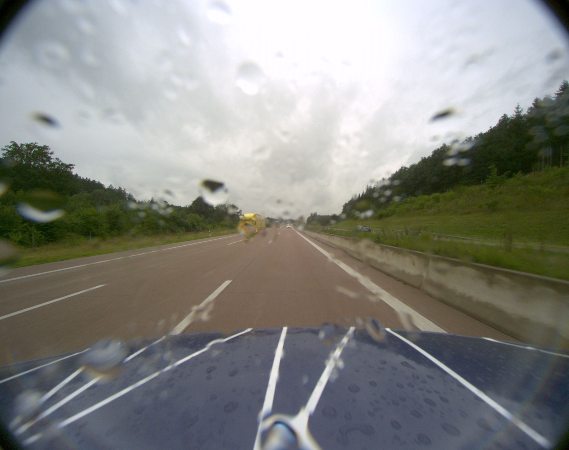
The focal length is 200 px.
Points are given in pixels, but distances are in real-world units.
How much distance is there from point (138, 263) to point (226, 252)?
15.0ft

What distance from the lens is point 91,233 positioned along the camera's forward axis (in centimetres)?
2854

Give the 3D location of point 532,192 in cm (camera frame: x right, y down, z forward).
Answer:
(3598, -505, 2917)

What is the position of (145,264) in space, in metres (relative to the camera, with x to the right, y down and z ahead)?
(-6.65, 1.76, 9.46)

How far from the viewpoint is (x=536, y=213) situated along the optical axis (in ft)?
83.5

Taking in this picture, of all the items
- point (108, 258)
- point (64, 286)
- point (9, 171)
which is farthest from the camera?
point (9, 171)

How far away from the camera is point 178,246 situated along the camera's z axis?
1750 centimetres

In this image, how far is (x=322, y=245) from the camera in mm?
15424

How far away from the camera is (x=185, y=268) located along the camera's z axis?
8.27 meters

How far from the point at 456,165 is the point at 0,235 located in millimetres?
88129

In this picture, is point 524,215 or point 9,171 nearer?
point 524,215

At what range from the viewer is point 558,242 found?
61.9 feet

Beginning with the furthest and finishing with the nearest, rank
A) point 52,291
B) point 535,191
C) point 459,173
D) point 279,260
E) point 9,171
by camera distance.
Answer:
point 459,173 → point 9,171 → point 535,191 → point 279,260 → point 52,291

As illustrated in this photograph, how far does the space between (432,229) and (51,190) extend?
8133cm

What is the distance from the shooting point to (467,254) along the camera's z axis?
195 inches

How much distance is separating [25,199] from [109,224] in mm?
12050

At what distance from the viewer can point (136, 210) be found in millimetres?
41299

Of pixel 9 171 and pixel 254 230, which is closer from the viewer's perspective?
pixel 254 230

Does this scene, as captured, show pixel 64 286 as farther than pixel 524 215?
No

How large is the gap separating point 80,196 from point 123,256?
89231 millimetres

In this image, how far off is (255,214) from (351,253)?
99.8 feet

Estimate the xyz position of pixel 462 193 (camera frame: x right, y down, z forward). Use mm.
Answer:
(41739, -8016, 47207)

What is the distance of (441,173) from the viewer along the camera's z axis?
63.9 meters
